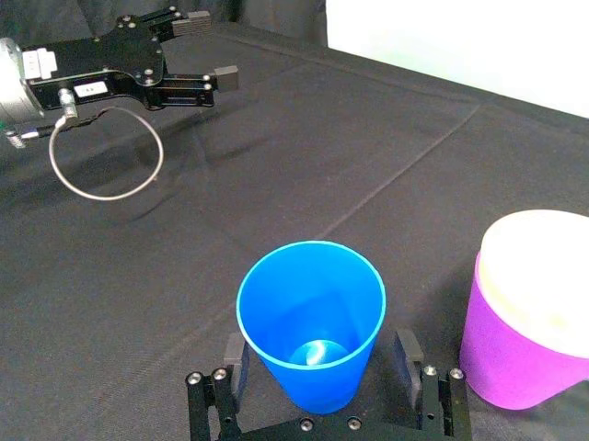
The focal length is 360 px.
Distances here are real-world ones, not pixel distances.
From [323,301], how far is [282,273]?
0.04 metres

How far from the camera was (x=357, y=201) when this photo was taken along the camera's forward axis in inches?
12.47

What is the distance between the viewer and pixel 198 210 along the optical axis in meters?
0.33

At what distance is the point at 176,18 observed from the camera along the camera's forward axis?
1.033ft

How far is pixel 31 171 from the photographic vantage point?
1.340ft

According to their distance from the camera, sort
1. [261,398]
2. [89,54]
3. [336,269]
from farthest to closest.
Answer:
[89,54], [261,398], [336,269]

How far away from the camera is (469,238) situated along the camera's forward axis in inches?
10.83

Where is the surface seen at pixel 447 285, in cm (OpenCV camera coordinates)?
(10.3, 4.1, 24.8)

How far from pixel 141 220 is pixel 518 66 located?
0.67m

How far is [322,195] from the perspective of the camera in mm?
328

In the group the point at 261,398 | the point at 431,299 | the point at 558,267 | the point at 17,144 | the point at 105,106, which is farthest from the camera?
the point at 105,106

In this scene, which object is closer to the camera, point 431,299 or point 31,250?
point 431,299

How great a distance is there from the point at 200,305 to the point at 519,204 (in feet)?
0.86

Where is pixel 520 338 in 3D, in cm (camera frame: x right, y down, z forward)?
(8.5, 4.3, 13.7)

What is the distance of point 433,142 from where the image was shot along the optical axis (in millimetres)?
367

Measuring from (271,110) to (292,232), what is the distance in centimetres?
21.6

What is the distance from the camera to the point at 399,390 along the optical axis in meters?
0.20

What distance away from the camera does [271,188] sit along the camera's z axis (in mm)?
342

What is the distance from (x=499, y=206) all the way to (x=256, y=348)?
0.24 metres

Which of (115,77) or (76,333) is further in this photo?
(115,77)

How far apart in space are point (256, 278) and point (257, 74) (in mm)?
443

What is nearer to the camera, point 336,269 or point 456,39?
point 336,269

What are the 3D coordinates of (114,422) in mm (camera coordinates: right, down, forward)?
(-106, 113, 207)
